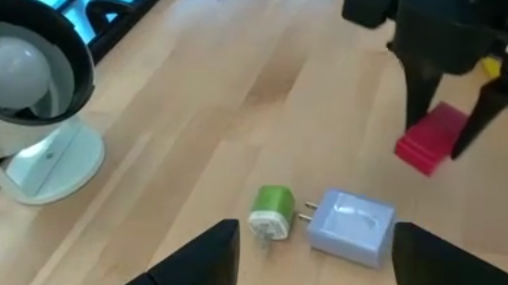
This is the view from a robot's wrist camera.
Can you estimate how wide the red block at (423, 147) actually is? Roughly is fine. roughly 33 millimetres
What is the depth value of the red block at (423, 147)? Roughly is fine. It's roughly 317 millimetres from the lens.
